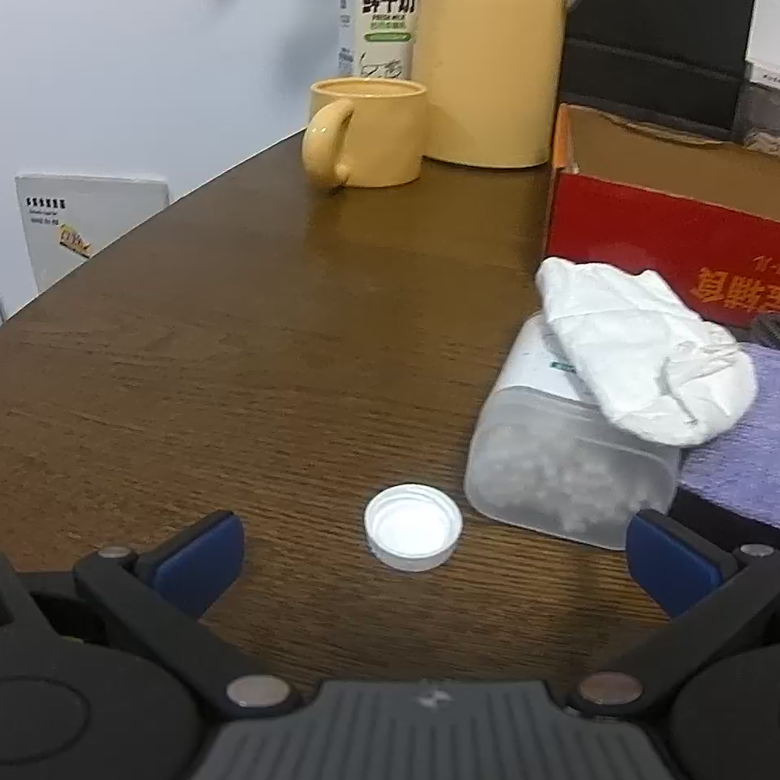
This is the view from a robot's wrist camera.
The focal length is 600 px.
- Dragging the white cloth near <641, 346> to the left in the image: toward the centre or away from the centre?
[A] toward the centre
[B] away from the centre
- [A] toward the centre
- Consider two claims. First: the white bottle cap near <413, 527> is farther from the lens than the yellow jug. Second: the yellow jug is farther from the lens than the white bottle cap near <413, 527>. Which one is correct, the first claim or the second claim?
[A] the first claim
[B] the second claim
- [B] the second claim
